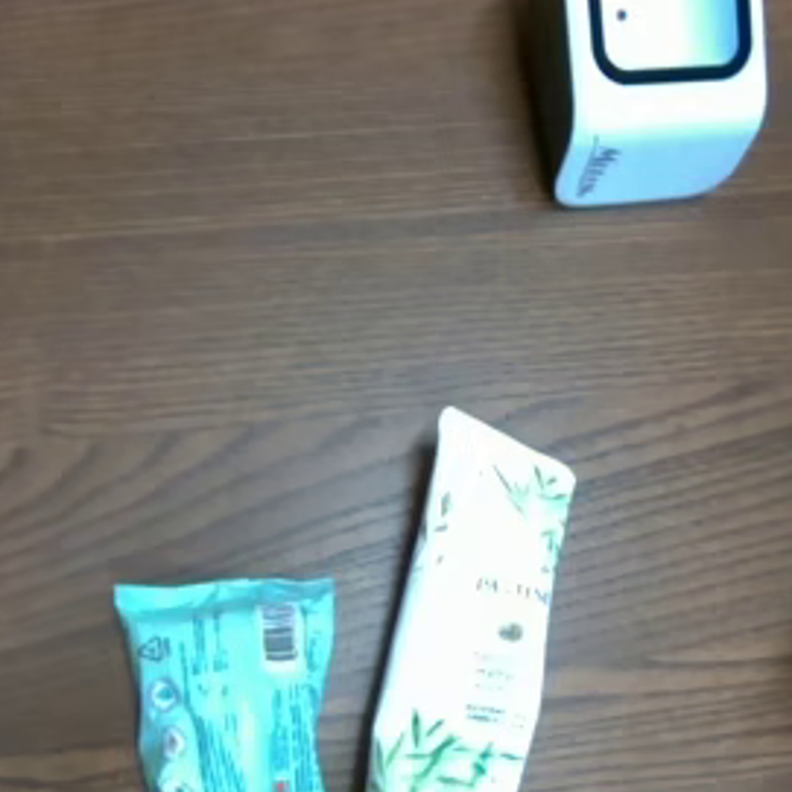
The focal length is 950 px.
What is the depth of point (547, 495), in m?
0.388
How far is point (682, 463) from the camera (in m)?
0.434
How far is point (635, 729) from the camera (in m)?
0.407
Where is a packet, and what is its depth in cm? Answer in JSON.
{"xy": [232, 641], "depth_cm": 36.7}
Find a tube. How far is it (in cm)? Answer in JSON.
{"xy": [466, 673], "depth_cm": 36.4}
